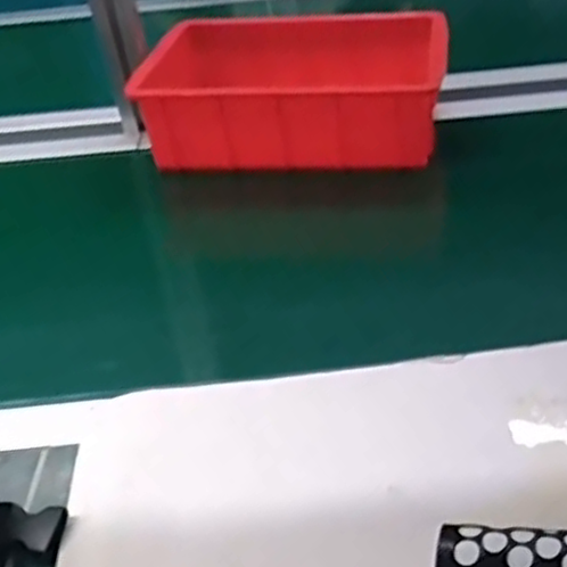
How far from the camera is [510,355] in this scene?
50.7 cm

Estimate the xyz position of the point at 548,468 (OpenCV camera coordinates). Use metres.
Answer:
(0.154, 0.107, 0.439)

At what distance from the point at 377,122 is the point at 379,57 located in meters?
0.166

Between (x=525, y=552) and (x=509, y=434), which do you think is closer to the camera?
(x=525, y=552)

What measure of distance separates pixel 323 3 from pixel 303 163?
95.9 centimetres

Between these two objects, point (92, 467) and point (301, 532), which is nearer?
point (301, 532)

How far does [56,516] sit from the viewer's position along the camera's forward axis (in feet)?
1.431

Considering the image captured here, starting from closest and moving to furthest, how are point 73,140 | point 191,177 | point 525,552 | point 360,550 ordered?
point 525,552 < point 360,550 < point 191,177 < point 73,140

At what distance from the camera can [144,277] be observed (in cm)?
101.5

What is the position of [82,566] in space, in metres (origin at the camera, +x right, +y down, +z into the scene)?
(-0.106, 0.149, 0.413)

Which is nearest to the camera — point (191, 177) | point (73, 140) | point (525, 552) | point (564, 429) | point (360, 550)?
point (525, 552)

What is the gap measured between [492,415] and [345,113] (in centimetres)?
36.6

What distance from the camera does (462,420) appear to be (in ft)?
1.536

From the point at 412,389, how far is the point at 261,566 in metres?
0.156

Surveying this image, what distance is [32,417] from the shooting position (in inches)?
20.96

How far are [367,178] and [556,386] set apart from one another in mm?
359

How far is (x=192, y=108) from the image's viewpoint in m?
0.760

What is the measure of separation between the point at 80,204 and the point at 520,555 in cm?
80.1

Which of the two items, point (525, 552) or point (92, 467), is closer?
point (525, 552)

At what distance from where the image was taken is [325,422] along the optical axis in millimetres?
478

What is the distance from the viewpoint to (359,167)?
775 mm

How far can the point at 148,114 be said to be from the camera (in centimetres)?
77.5

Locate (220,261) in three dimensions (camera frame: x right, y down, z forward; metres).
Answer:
(-0.067, -0.023, 0.871)
